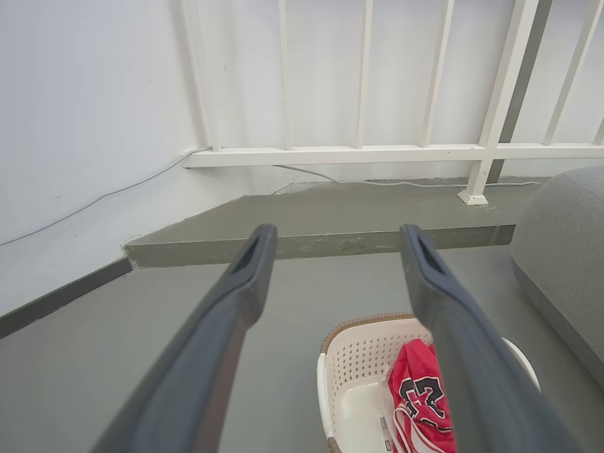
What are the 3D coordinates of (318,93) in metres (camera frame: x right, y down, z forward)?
(0.054, -0.443, 1.005)

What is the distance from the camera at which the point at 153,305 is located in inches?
29.30

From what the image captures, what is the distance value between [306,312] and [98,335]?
44.2 centimetres

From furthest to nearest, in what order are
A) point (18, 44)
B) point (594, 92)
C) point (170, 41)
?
1. point (594, 92)
2. point (170, 41)
3. point (18, 44)

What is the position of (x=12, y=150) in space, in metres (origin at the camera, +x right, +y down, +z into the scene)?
(-0.529, -0.139, 0.576)

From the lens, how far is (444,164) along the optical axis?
1.137 metres

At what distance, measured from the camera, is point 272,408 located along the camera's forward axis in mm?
540

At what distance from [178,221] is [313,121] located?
0.545 metres

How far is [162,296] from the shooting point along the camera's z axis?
767mm

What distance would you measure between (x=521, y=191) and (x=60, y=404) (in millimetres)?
1364

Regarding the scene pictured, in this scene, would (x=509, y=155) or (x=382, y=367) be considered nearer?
(x=382, y=367)

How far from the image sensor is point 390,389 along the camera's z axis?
515 millimetres

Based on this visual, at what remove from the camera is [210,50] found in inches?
30.04

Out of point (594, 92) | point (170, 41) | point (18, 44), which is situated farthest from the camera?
point (594, 92)

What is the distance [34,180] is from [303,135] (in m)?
0.735

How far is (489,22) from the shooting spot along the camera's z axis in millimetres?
893

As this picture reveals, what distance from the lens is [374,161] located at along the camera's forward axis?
863 mm

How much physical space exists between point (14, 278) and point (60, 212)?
0.161 m

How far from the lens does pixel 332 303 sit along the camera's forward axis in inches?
28.55

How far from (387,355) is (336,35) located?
89.7 centimetres

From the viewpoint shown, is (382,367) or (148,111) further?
(148,111)

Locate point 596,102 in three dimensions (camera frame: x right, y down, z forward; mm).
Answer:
(1007, -426, 926)

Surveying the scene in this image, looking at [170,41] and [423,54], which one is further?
[423,54]
